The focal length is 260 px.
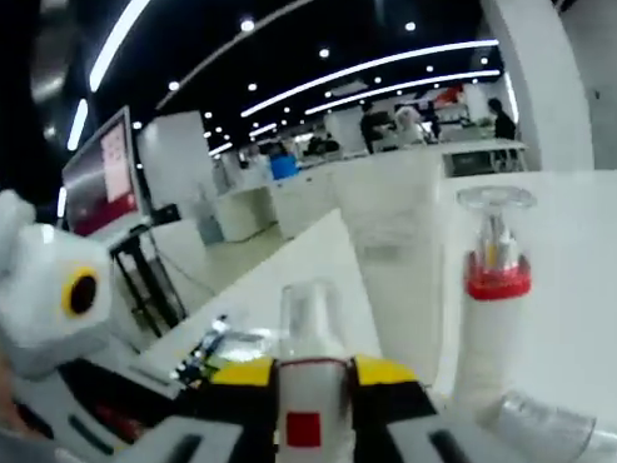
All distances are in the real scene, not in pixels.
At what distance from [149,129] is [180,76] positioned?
100.9 cm

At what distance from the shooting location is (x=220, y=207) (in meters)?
3.50

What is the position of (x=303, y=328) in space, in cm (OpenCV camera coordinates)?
(-0.2, 3.8, 9.9)

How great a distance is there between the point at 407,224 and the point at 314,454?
0.372 ft

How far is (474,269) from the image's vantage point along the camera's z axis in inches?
4.38

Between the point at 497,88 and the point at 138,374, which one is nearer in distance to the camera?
the point at 138,374

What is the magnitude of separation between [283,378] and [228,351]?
0.25m

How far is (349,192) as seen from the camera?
0.456 ft

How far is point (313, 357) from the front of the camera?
0.10m

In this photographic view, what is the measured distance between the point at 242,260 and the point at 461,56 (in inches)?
210.80

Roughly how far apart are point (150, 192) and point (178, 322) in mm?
3949

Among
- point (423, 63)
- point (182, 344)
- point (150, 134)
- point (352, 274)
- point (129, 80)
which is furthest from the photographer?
point (423, 63)

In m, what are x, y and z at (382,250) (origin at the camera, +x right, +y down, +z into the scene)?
(0.039, 0.010, 0.136)

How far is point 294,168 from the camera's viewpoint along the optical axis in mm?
3142

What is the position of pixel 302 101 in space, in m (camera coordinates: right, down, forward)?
(-0.137, -2.611, 4.828)

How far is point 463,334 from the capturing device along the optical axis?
12.2 cm

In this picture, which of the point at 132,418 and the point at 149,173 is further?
the point at 149,173

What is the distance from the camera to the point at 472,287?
0.11 m

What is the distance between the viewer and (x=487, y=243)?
0.10 m

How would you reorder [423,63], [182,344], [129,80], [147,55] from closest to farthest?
[182,344] → [147,55] → [129,80] → [423,63]

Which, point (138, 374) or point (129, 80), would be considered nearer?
point (138, 374)

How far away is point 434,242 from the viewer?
12.1 cm

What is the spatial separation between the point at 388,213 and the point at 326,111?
17.274 ft
